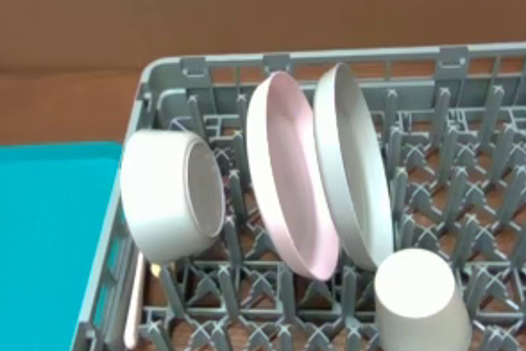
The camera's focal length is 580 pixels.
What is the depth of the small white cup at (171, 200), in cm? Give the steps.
Actual size ~ 10.4 cm
Endpoints: (171, 131), (171, 260)
Size in pixels = 260 - 131 = 129 px
Depth = focal length * actual size / size in pixels = 580 * 10.4 / 129 = 46.8 cm
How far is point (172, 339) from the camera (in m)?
0.54
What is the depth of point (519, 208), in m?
0.59
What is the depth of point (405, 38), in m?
0.73
